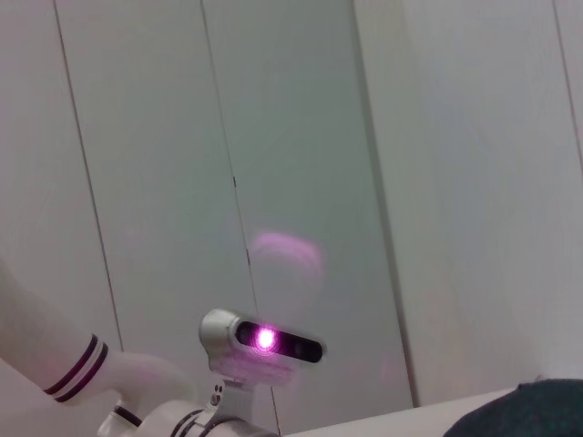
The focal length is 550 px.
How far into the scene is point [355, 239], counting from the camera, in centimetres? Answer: 149.3 cm
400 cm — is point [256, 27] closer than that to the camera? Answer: yes
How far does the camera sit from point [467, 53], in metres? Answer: 0.832 m
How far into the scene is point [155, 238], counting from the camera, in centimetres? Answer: 150.5 cm
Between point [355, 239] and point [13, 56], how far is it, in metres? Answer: 1.066 m
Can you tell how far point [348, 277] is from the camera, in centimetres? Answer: 148.6 cm
